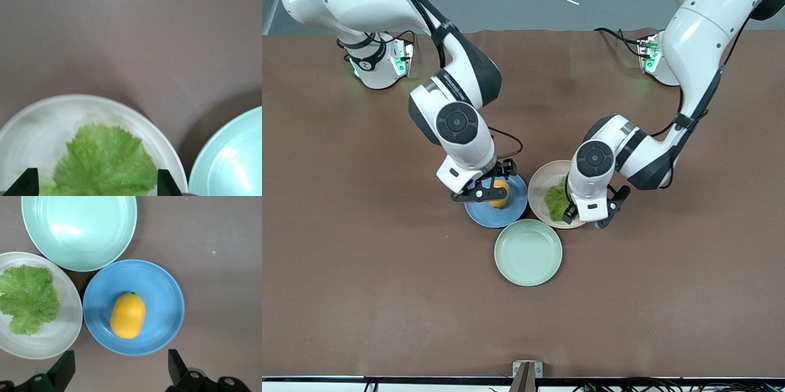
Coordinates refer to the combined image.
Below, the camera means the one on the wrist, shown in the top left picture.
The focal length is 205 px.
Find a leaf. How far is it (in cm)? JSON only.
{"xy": [104, 170], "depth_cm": 21.7}
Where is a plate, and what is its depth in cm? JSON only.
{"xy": [40, 127], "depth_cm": 22.6}
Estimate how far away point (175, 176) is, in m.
0.21
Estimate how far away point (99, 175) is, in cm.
21.7
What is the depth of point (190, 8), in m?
0.21
